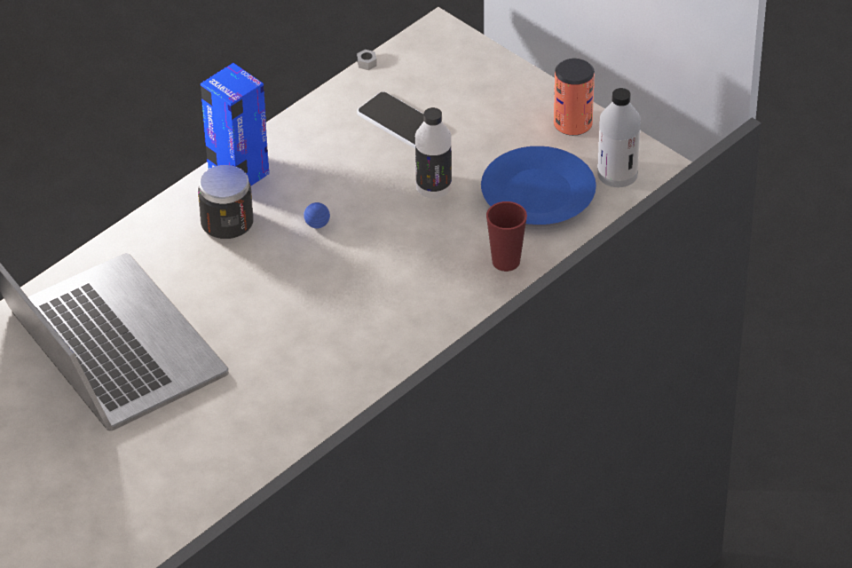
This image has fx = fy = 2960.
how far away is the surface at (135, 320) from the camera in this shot ~4.69 m
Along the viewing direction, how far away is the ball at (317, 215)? ~4.82 m
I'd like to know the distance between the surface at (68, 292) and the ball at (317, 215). ~0.42 m
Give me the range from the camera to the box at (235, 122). ~4.80 m
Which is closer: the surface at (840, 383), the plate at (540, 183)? the plate at (540, 183)
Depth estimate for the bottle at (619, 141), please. ~4.84 m
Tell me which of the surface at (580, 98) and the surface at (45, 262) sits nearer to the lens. the surface at (580, 98)
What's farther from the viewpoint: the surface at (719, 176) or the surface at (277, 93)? the surface at (277, 93)
